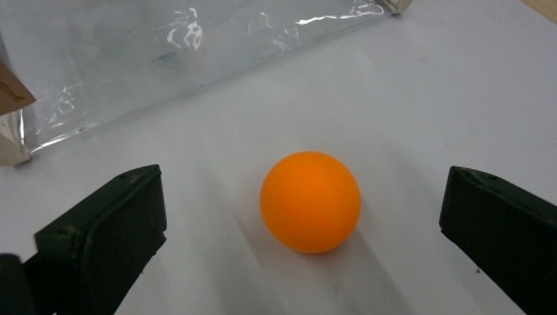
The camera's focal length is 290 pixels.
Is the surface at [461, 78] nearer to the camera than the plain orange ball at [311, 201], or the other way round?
plain orange ball at [311, 201]
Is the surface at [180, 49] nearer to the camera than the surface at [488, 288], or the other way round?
surface at [488, 288]
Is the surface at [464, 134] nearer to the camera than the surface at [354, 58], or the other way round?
surface at [464, 134]
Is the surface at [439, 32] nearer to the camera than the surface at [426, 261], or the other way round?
surface at [426, 261]
